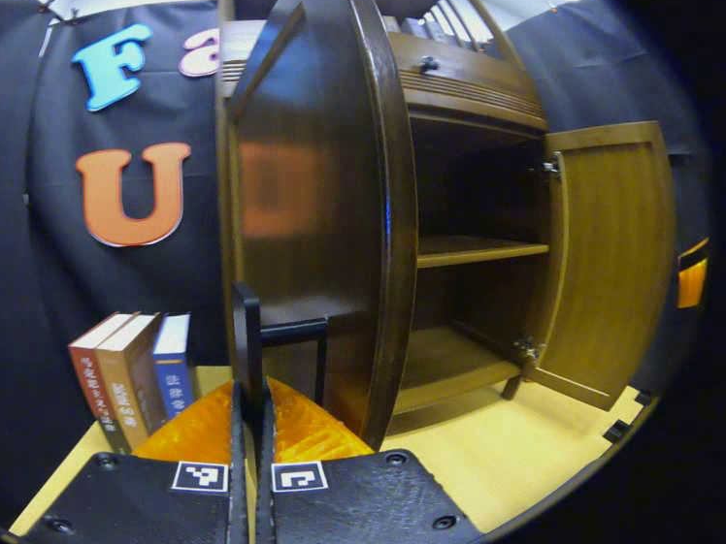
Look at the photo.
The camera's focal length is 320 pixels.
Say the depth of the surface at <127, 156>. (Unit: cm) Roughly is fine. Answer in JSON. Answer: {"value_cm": 56}
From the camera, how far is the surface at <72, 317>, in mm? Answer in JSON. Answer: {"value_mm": 570}
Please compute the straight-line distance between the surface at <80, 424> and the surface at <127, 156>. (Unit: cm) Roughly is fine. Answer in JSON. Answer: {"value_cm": 93}
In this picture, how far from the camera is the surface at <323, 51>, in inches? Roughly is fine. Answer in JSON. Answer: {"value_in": 5}
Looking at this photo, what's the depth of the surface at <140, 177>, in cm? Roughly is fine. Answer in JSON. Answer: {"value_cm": 60}
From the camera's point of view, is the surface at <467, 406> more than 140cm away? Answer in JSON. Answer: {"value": false}
